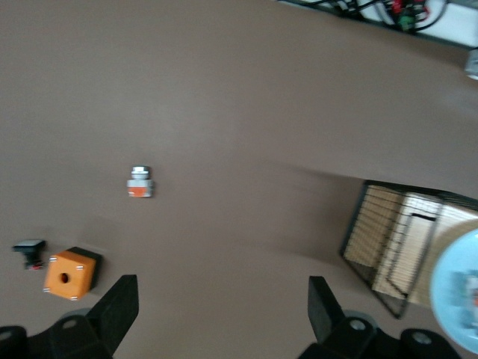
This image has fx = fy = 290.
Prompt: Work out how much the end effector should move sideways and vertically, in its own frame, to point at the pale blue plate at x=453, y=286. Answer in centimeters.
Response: 30.3 centimeters right, 10.0 centimeters down

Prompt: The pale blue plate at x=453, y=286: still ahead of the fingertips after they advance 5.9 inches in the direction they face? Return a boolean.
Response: true

